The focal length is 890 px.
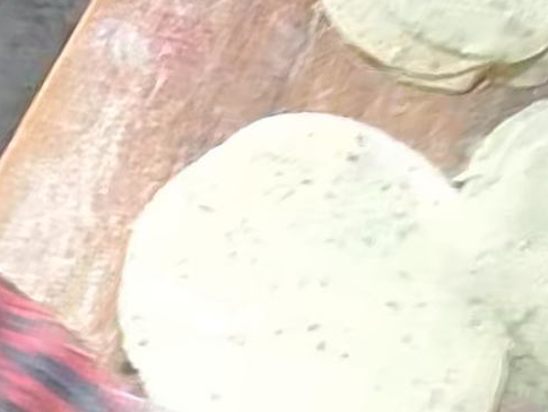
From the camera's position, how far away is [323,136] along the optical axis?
0.415 metres

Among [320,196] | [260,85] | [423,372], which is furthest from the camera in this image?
[260,85]

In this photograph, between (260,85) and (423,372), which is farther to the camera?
(260,85)

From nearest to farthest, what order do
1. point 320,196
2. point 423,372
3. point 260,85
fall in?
point 423,372
point 320,196
point 260,85

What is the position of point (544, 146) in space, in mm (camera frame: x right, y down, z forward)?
(126, -28, 419)

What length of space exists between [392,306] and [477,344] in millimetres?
38

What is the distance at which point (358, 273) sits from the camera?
1.269ft

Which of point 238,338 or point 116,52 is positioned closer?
point 238,338

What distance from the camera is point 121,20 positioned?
17.93 inches

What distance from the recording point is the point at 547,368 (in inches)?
14.82

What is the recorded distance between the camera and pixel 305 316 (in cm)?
37.7

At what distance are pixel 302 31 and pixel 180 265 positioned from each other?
150 millimetres

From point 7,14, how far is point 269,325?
1290mm

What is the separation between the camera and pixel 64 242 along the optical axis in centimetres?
39.5

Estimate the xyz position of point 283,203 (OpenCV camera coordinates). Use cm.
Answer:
(0.4, -0.1, 40.1)

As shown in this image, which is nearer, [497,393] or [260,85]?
[497,393]

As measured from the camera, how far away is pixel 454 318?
378 millimetres

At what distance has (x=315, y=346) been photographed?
0.372 m

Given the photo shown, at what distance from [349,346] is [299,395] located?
0.029 meters

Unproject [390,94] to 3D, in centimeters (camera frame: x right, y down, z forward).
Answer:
(5.8, -5.6, 44.3)

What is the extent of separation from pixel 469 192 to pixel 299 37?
0.399 feet

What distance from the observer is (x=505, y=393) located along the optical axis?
37.5 cm

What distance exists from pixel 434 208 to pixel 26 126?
0.636ft
